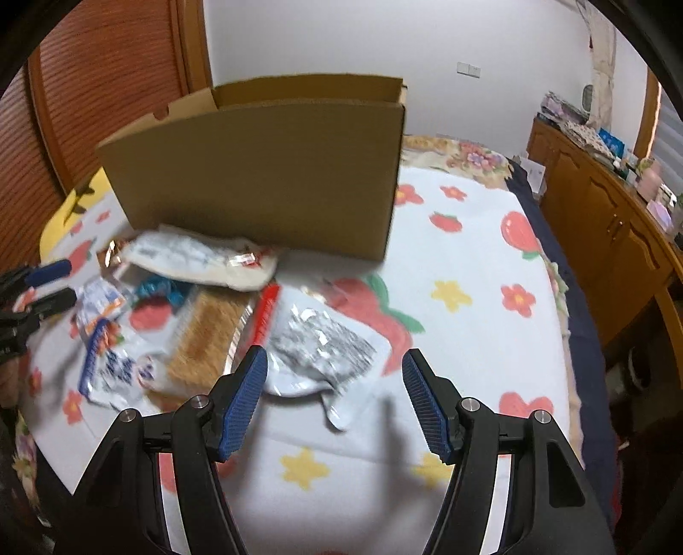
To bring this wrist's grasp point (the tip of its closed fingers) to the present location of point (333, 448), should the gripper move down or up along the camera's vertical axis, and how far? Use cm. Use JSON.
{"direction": "down", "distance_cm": 5.2}

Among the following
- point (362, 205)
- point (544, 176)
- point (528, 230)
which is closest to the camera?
point (362, 205)

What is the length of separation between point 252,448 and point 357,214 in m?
0.162

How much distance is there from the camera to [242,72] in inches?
57.10

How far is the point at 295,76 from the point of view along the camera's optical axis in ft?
0.927

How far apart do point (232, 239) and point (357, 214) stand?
0.386 feet

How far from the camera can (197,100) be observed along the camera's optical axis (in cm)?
28.9

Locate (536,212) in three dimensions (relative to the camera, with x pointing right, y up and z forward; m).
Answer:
(0.760, 0.265, 0.746)

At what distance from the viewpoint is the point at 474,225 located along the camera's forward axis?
23.9cm

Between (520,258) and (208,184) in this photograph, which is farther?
(520,258)

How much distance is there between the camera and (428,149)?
0.989m

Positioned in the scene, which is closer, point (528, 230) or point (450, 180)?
point (528, 230)

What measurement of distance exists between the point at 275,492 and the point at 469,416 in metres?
0.108

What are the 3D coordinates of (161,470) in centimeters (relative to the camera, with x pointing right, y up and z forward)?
(-10.5, -11.3, 10.1)

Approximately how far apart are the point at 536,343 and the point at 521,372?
0.101 ft

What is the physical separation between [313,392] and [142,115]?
3.722ft

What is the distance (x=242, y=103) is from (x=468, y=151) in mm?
1052

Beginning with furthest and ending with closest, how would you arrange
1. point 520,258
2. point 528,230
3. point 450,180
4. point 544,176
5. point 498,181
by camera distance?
point 544,176
point 498,181
point 450,180
point 528,230
point 520,258

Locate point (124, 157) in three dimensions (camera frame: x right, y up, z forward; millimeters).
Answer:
(-196, 118, 165)

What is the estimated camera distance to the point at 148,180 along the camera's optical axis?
0.186 metres

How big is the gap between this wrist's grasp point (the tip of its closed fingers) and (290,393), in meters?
0.035

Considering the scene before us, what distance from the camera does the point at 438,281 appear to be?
0.636ft

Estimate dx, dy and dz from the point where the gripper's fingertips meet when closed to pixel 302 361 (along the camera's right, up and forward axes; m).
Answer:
(-0.019, -0.005, 0.007)

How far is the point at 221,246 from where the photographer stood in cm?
21.1

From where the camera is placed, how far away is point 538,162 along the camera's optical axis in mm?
1309

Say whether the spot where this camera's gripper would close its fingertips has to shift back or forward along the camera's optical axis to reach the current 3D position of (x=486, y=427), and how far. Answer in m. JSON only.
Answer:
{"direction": "back", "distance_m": 0.071}

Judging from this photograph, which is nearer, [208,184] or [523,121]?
[208,184]
